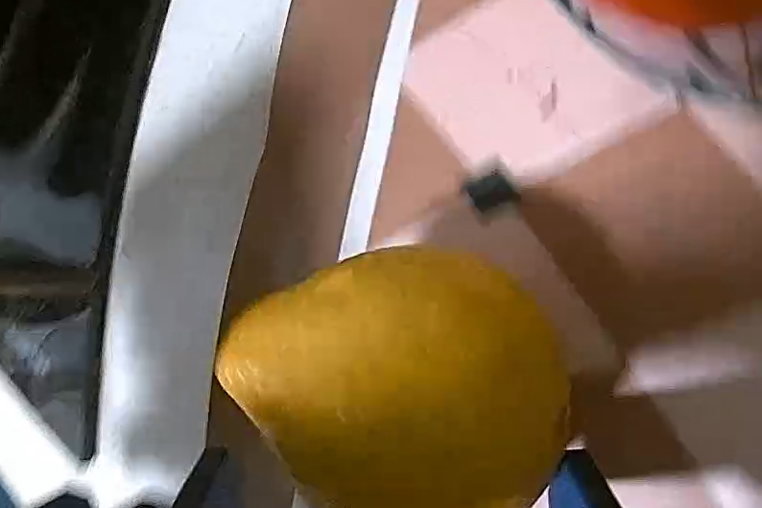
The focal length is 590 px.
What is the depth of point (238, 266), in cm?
20.0
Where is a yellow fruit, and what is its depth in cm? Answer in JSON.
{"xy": [406, 379], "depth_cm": 9.5}
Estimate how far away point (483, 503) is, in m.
0.097
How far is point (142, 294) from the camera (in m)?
0.237
